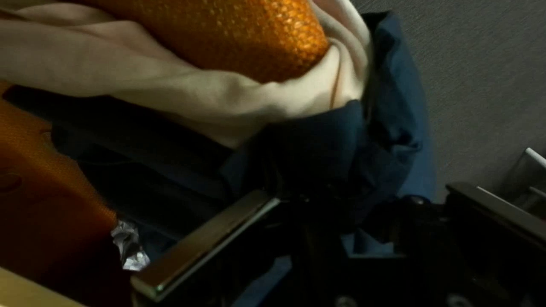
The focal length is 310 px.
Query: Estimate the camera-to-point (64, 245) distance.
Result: Approx. 1.7 feet.
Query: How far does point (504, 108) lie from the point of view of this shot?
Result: Approx. 4.9 feet.
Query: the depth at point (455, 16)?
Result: Approx. 3.7 feet.
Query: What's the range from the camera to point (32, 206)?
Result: Approx. 1.6 feet.
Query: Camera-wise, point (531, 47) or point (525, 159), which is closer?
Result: Point (531, 47).
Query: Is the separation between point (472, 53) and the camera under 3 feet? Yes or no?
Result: No.
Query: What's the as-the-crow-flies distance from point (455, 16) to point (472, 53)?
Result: Approx. 0.7 feet.
